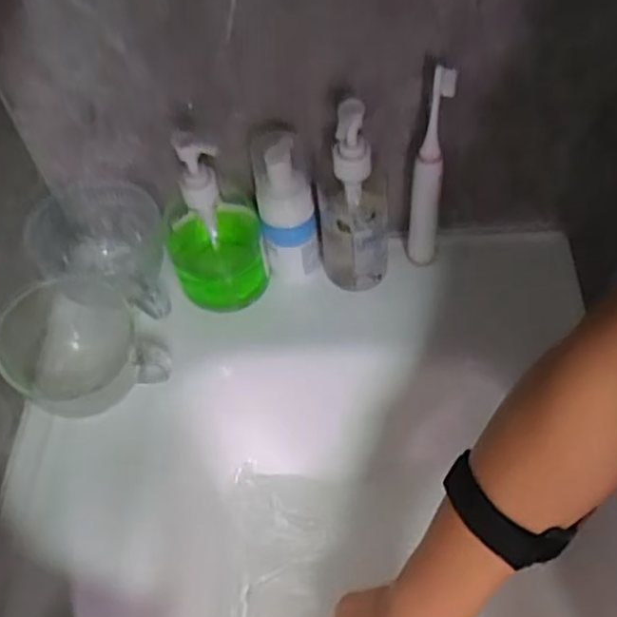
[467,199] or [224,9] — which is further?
[467,199]

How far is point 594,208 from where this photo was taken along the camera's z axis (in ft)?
2.095

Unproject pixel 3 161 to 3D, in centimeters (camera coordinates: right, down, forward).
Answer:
(-24.5, -11.6, 57.7)

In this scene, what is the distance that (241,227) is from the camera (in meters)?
0.620

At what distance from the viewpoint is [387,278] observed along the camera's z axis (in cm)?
64.6

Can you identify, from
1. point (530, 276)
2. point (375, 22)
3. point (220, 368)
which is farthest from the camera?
point (530, 276)

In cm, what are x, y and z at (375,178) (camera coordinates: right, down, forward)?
(6.1, -11.3, 62.0)

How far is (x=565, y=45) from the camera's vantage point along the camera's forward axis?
52.5 cm

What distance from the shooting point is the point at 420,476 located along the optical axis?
0.619 metres

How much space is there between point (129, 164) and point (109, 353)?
6.40 inches

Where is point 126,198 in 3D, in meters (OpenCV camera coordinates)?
(-0.159, -0.095, 0.627)

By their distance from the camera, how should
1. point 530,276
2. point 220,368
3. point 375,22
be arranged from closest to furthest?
point 375,22
point 220,368
point 530,276

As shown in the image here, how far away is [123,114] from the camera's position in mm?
581

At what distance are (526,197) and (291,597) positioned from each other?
416 millimetres

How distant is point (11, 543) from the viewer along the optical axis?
0.516 m

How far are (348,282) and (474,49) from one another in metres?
0.217

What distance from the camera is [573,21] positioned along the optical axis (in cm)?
51.1

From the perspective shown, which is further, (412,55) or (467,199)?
(467,199)

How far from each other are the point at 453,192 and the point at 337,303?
0.476 feet

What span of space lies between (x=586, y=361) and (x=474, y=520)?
0.385ft

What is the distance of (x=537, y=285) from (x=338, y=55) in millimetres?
283

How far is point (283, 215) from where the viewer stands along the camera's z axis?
0.582m
